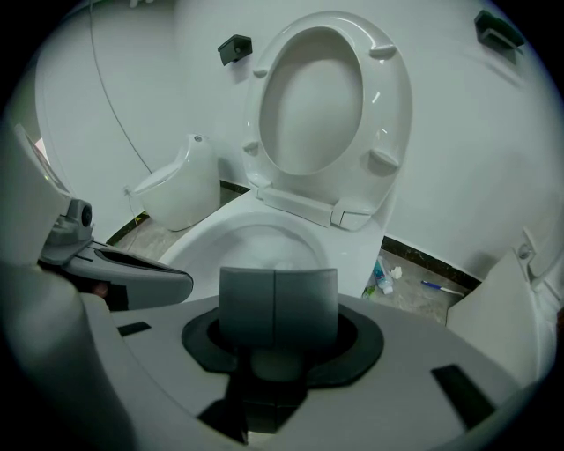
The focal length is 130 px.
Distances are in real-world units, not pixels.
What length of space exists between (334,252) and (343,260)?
0.02 m

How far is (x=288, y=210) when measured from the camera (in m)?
0.30

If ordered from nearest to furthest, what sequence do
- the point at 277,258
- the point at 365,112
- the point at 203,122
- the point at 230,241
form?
1. the point at 365,112
2. the point at 230,241
3. the point at 277,258
4. the point at 203,122

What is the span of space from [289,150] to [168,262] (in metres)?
0.36

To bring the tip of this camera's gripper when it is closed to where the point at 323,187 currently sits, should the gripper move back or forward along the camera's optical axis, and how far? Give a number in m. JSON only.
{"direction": "forward", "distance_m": 0.133}

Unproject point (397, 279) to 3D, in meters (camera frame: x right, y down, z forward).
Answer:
(0.541, 0.270, 0.503)

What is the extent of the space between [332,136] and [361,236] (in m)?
0.20

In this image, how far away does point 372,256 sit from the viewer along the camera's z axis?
0.20m

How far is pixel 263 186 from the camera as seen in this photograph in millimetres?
320

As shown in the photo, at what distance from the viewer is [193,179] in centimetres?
75.3

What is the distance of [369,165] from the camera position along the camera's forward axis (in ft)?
0.59

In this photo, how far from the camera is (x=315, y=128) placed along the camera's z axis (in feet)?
0.79

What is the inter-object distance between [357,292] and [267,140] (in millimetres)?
338

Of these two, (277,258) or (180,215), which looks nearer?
(277,258)

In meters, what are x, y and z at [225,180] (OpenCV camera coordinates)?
(-0.617, -0.453, 1.267)

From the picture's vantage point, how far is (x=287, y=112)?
0.26 metres

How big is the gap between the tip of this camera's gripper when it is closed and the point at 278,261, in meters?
0.31

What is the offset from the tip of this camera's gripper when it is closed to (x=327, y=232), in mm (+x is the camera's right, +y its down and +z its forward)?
(89, -36, 143)

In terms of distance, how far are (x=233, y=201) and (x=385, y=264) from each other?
2.445ft

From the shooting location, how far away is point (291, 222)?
0.30m

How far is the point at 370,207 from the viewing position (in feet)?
0.66

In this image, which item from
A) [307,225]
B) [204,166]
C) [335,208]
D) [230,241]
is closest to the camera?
[335,208]

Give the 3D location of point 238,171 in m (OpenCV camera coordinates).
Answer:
(-0.400, -0.452, 1.062)

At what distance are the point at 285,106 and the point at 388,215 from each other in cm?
32.8

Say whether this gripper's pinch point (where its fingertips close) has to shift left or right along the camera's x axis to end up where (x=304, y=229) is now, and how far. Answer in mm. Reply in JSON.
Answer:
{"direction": "right", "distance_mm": 48}

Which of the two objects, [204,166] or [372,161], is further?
[204,166]

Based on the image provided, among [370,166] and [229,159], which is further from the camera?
[229,159]
